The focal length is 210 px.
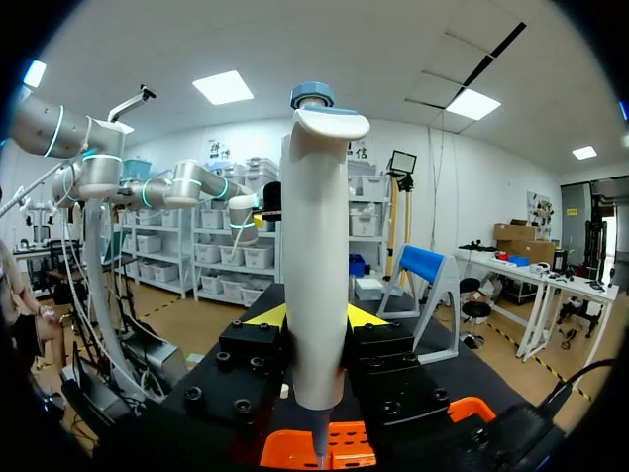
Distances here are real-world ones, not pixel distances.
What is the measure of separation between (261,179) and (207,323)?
66.01 inches

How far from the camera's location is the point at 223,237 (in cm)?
281.8

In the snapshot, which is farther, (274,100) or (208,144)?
(208,144)

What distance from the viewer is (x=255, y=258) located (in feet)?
7.482

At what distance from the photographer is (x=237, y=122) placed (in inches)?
108.60

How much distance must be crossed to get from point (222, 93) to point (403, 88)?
2.132 m

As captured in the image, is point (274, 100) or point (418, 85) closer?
point (418, 85)

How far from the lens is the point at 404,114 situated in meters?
2.341

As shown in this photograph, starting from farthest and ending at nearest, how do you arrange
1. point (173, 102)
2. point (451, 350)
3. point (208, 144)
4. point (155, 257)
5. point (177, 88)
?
point (208, 144) → point (155, 257) → point (173, 102) → point (177, 88) → point (451, 350)

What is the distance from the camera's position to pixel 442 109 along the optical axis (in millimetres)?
1974

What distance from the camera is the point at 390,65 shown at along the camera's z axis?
1414 mm

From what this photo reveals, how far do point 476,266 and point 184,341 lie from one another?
3828 mm

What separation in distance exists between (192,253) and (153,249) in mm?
1011

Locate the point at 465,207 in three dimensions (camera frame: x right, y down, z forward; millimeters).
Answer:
(2289, -413, 2562)

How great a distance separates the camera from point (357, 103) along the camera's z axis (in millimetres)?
2257

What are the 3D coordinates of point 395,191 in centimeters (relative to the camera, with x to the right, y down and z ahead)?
(83.0, -44.8, 199.4)

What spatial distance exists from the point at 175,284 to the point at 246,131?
2507mm

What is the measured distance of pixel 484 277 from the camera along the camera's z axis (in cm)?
247.7

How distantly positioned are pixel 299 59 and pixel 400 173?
153.2 cm

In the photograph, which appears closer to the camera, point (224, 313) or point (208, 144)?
point (224, 313)

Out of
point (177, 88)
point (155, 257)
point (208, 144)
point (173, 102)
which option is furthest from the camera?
point (208, 144)

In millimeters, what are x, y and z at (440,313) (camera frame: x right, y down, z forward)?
(1607, 1014, 2201)

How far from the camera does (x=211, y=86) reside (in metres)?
1.732
